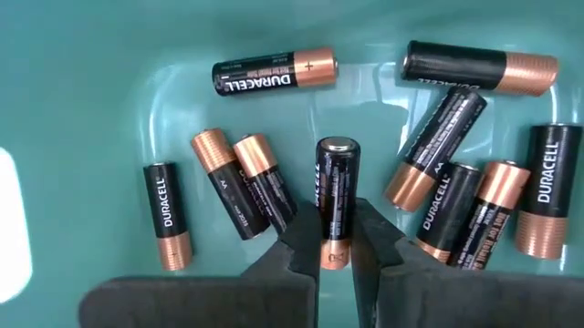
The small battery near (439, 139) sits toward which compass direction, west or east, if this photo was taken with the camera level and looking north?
East.

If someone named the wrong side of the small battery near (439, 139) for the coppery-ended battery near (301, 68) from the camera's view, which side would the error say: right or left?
Right.

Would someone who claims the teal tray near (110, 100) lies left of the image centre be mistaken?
No.

